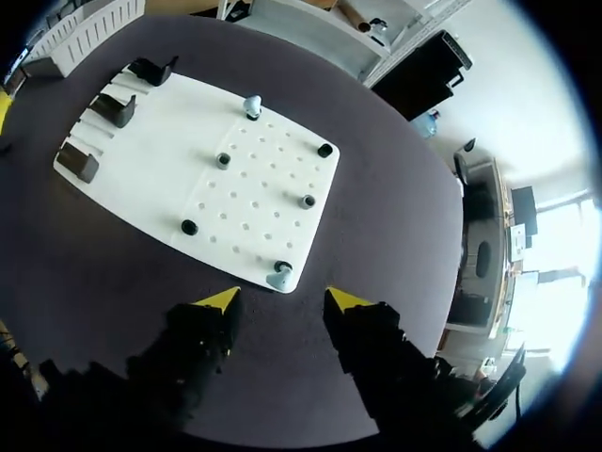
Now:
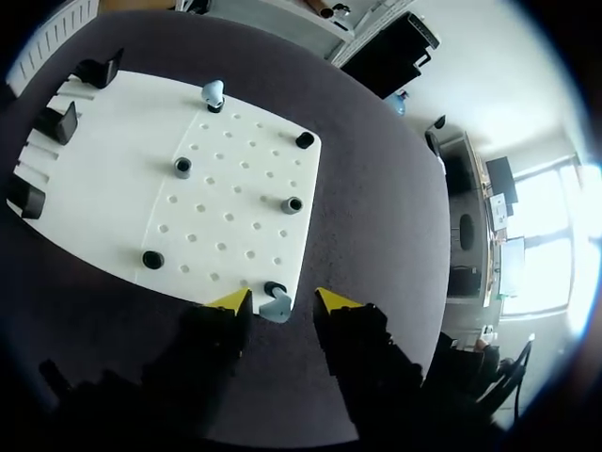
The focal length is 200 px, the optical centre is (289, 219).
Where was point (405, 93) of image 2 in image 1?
[437, 113]
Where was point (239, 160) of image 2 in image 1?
[268, 161]
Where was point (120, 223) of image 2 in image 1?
[165, 197]
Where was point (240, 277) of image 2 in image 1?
[256, 253]
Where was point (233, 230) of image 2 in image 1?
[257, 215]
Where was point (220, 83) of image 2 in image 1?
[259, 98]
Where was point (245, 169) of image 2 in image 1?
[273, 169]
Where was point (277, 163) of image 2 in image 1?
[300, 167]
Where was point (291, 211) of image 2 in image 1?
[305, 206]
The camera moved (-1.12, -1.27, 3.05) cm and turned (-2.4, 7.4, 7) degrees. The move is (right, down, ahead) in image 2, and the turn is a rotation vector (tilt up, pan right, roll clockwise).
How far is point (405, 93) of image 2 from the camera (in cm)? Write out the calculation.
Match in image 1: (437, 113)
Lens distortion: too large to triangulate
Depth ≈ 111.6 cm
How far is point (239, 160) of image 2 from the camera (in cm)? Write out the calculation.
Match in image 1: (268, 161)
Lens distortion: small
With the camera's turn undone = (268, 161) rotated by (2.4, -7.4, -7) degrees = (233, 155)
Parallax in x = 233 - 239 = -6 px, too small to triangulate
Depth ≈ 13.8 cm
